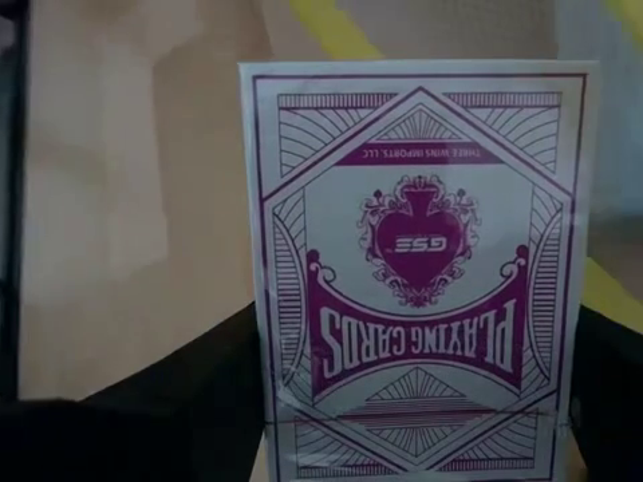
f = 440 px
Prompt: Is the surface at (174, 118) set back farther from the camera than the surface at (311, 105)? Reply YES or NO.
Response: YES

Prompt: how far away is the surface at (197, 335) from the camera in this shot
Tell me briefly.
Response: Roughly 216 mm from the viewpoint.

Prompt: camera to the surface at (109, 217) distance pls
Tell me briefly.
Response: About 270 mm.

Prompt: Quick one: depth of the surface at (126, 276)? Tell me briefly.
Response: Roughly 250 mm from the viewpoint.

Prompt: For this image, is the surface at (19, 82) less than 900 mm away from the camera? Reply YES or NO.
Response: YES

